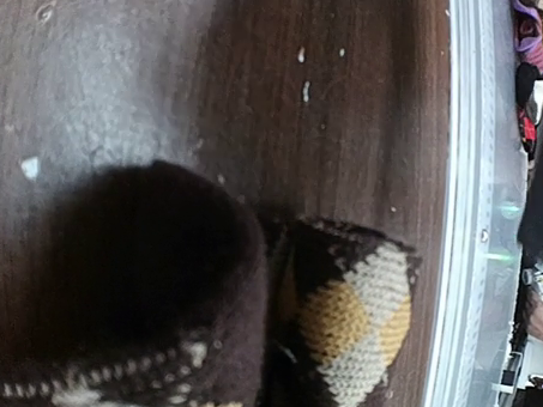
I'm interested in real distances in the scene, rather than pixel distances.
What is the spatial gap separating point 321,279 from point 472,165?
0.734 feet

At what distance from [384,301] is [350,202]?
0.175 ft

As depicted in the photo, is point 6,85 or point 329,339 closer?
point 6,85

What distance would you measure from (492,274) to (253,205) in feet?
1.08

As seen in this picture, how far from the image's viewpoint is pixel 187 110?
72 millimetres

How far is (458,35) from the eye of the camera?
0.716 ft

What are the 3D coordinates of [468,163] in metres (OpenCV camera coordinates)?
(0.126, -0.027, 0.238)

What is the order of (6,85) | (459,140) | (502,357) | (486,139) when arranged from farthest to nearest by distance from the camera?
(502,357) > (486,139) > (459,140) > (6,85)

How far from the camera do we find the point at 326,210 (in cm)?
11.0

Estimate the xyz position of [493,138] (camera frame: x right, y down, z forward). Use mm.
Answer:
(178, -56, 290)

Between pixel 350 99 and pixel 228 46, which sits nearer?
pixel 228 46

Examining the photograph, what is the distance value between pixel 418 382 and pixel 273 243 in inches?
6.12

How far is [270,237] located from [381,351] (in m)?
0.04

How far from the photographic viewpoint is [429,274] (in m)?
0.19

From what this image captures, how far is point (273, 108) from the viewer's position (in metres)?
0.09

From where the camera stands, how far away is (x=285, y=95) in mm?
94

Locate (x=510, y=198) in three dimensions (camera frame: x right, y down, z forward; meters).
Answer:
(0.275, -0.009, 0.411)

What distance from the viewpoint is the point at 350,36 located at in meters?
0.12

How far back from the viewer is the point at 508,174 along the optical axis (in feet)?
1.27

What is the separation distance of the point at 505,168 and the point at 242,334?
1.312 feet

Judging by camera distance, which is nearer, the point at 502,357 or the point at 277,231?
the point at 277,231

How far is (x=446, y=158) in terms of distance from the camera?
0.20 m

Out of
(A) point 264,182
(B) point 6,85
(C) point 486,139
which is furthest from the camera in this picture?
(C) point 486,139
